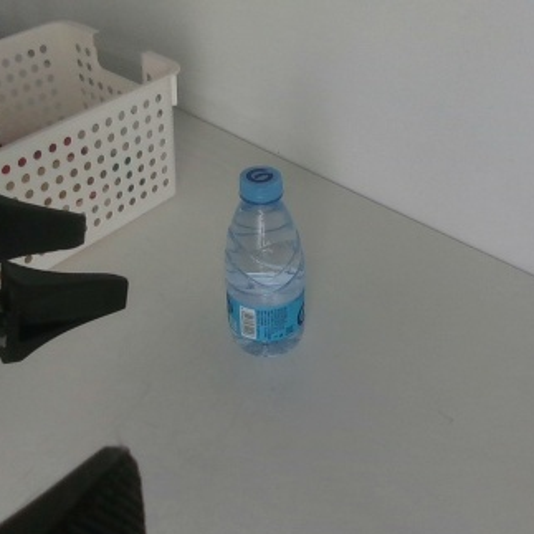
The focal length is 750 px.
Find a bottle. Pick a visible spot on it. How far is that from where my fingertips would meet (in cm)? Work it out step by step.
Where the fingertips would meet: at (374, 496), depth ≈ 11.9 cm
Bottle: at (263, 262), depth ≈ 57.1 cm
Ahead = object depth - fingertip depth = 57.1 - 11.9 = 45.2 cm
Right of the fingertips ≈ -6.0 cm
Down from the fingertips ≈ -5.8 cm
Total distance = sqrt(ahead^2 + right^2 + down^2) = sqrt(45.2^2 + (-6.0)^2 + (-5.8)^2) = 46.0 cm
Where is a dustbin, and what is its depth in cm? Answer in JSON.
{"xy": [35, 114], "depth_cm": 82.8}
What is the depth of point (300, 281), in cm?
60.5
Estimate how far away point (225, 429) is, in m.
0.580
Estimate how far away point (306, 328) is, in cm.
66.7
